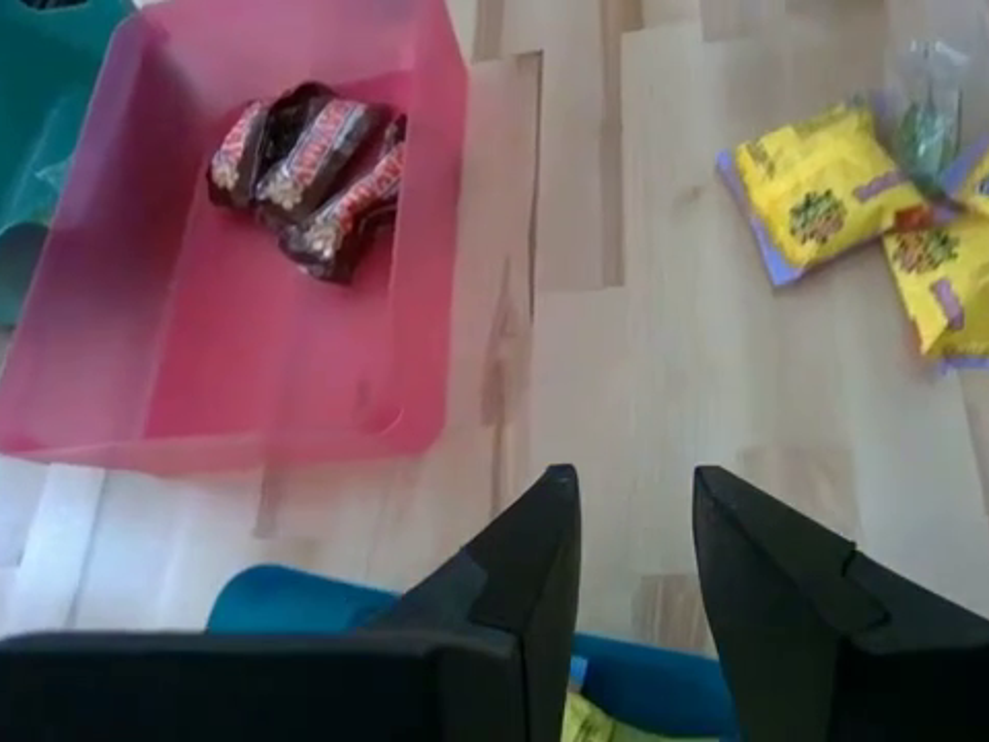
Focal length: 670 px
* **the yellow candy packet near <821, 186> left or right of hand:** right
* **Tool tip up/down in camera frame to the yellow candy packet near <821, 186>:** up
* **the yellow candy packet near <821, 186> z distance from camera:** 28 cm
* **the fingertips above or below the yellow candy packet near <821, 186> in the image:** below
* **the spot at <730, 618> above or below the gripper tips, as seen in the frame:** below
